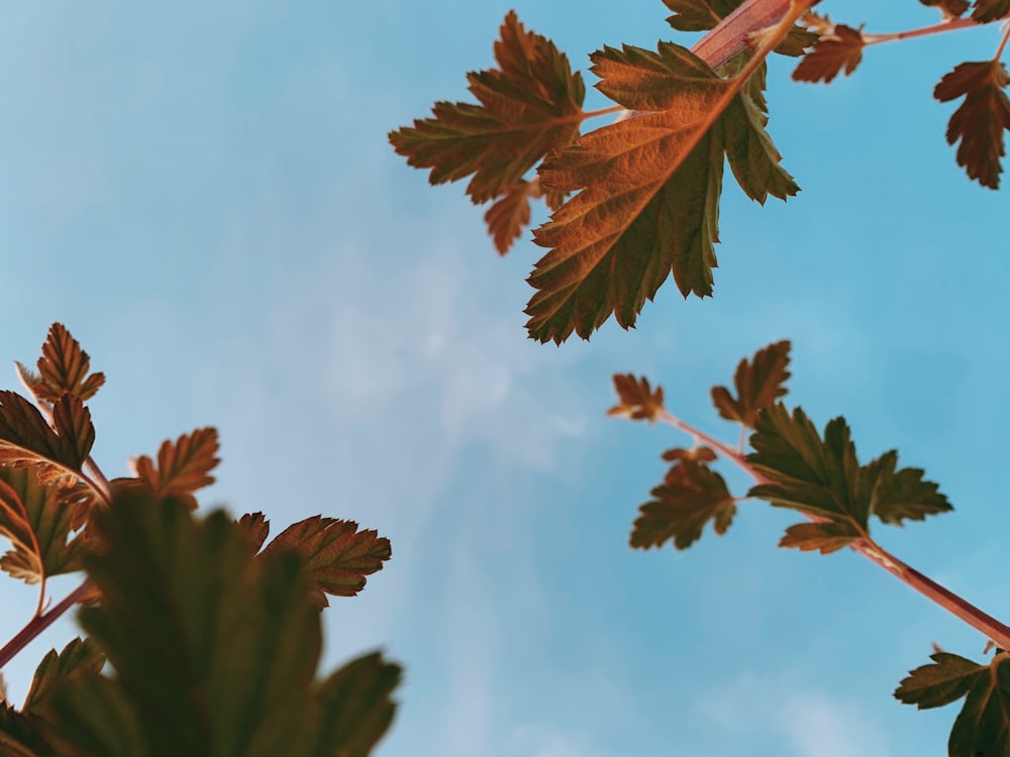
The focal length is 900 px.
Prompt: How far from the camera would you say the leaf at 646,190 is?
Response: 184 mm

